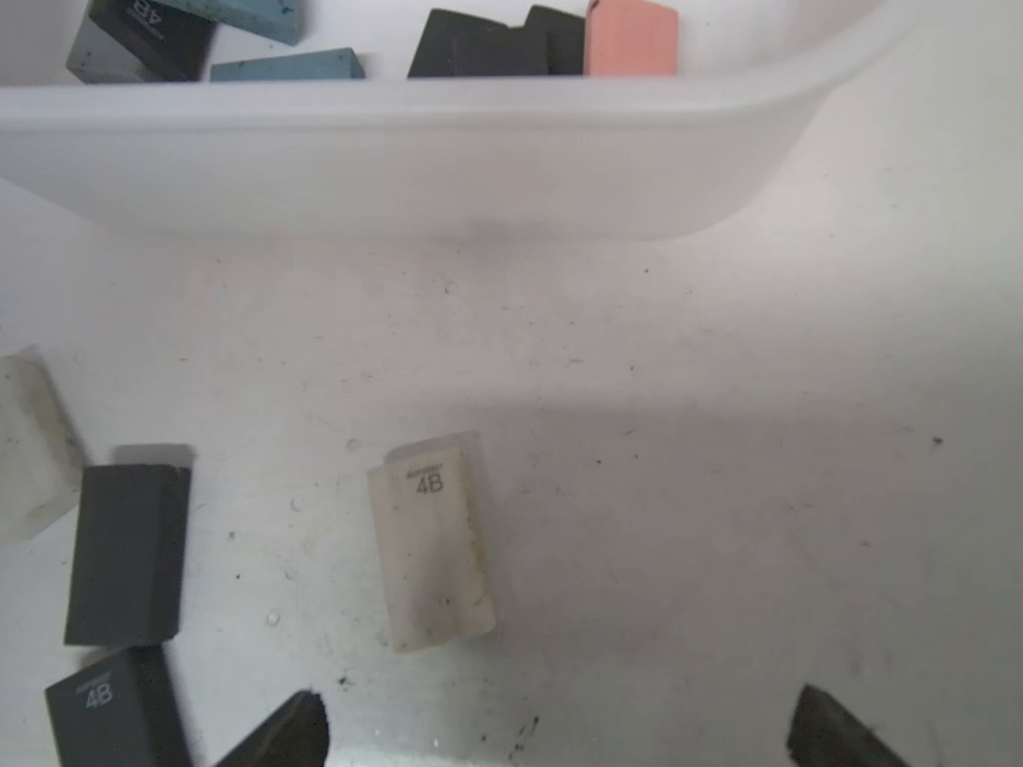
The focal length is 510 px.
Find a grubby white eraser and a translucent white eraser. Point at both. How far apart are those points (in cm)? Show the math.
Grubby white eraser: pixel (425, 515), depth ≈ 13.1 cm
Translucent white eraser: pixel (7, 427), depth ≈ 14.3 cm
Offset in the image plane ≈ 12.4 cm
Depth offset = 14.3 − 13.1 = 1.2 cm
Distance = √(offset in the image plane² + depth offset²) = √(12.4² + 1.2²) = 12.5 cm
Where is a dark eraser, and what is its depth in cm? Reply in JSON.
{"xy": [133, 497], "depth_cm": 13.8}
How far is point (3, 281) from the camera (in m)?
0.16
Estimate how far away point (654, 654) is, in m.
0.13
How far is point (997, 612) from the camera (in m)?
0.13
